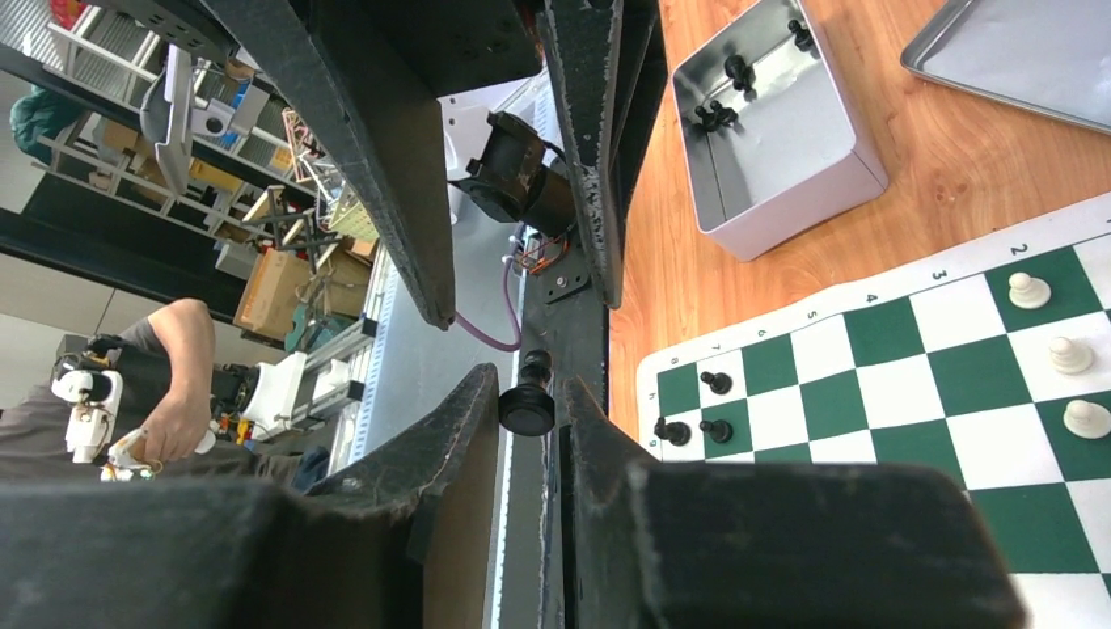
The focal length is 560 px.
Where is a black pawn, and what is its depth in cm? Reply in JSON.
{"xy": [719, 431], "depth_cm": 38.3}
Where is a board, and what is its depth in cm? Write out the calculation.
Pixel: (892, 372)
Opposite edges: (638, 410), (1063, 410)
Apparent size = 1063 − 638 = 425 px
Real size ≈ 25.3 cm
Depth = focal length × real size ÷ apparent size = 560 × 25.3 ÷ 425 = 33.3 cm
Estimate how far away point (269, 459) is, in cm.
116.0
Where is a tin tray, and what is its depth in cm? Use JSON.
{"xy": [1019, 51], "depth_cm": 32.8}
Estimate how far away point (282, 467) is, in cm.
114.9
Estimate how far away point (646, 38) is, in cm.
14.8
